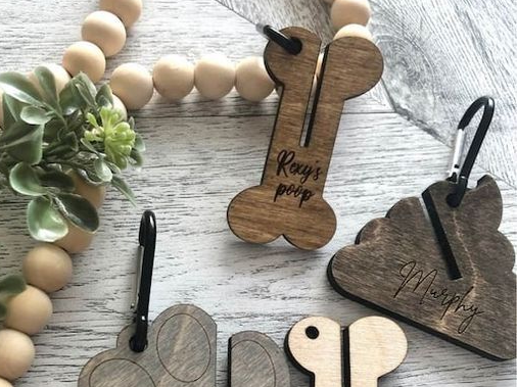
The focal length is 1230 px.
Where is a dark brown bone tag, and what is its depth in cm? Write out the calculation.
Pixel: (311, 154)
Edges: (272, 240), (337, 40)
Size in pixels = √((337 - 272)² + (240 - 40)²) = 210 px
Physical size ≈ 7.6 cm
Distance from the camera = focal length × physical size / size in pixels = 1230 × 7.6 / 210 = 44.5 cm
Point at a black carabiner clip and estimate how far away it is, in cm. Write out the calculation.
Pixel: (143, 282)
Edges: (138, 351), (149, 210)
Size in pixels = √((149 - 138)² + (351 - 210)²) = 141 px
Physical size ≈ 4.7 cm
Distance from the camera = focal length × physical size / size in pixels = 1230 × 4.7 / 141 = 41.0 cm
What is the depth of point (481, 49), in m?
0.513
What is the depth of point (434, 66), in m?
0.503
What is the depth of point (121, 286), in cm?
42.4
